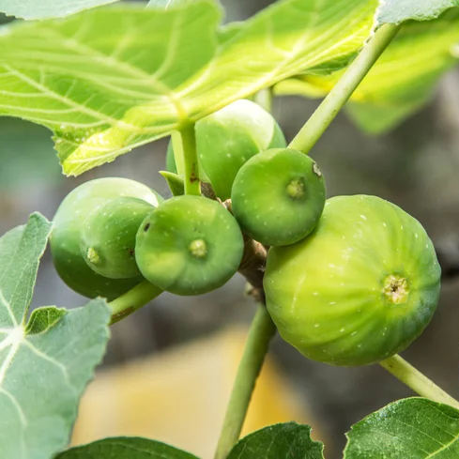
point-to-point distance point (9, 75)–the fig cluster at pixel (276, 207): 73 millimeters
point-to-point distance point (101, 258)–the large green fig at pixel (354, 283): 67 millimeters
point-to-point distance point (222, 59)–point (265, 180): 33 millimeters
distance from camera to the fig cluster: 245 millimeters
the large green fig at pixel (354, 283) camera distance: 248 millimeters
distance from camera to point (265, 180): 246 millimeters
